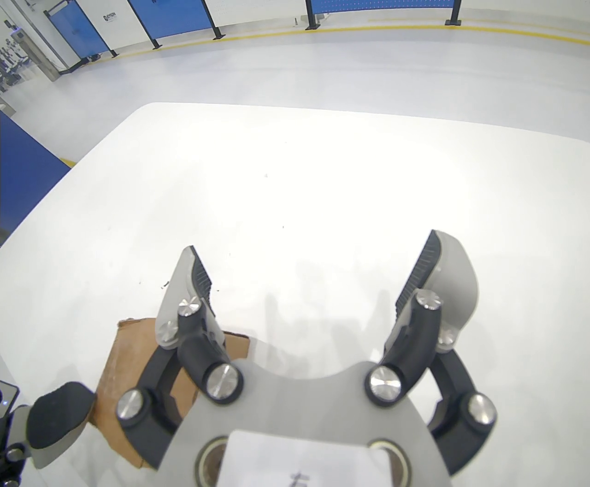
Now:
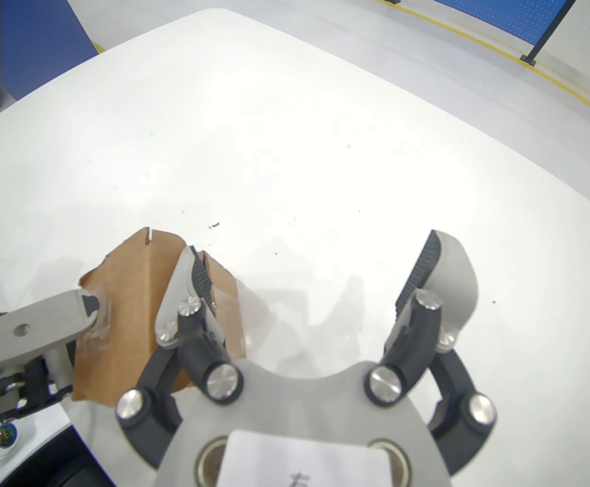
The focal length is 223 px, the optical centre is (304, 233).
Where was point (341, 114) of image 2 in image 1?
[256, 151]
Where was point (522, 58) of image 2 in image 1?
[446, 23]
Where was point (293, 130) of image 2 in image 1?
[219, 181]
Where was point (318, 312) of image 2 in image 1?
[262, 330]
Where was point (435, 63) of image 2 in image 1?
[369, 62]
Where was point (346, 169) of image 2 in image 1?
[267, 196]
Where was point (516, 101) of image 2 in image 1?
[456, 62]
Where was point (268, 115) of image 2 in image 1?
[197, 176]
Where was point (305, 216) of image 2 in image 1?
[238, 250]
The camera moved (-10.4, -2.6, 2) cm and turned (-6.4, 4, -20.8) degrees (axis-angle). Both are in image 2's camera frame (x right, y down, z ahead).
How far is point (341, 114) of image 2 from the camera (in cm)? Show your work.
Match in image 1: (256, 151)
Lens distortion: small
With the camera's turn undone = (256, 151) rotated by (6.4, -4, 20.8) degrees = (276, 105)
Parallax in x = 276 - 341 = -65 px
Pixels from centre = 276 - 304 = -28 px
Depth = (focal length * move right - pixels from centre * move ahead) / parallax = (223 * (-10.4) - (-28) * 2) / (-65) = (-2319.2 - (-56)) / (-65) = -2263.2 / (-65) = 34.8 cm
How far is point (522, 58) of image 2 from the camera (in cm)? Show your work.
Match in image 1: (446, 23)
Lens distortion: too large to triangulate
Depth ≈ 184.8 cm
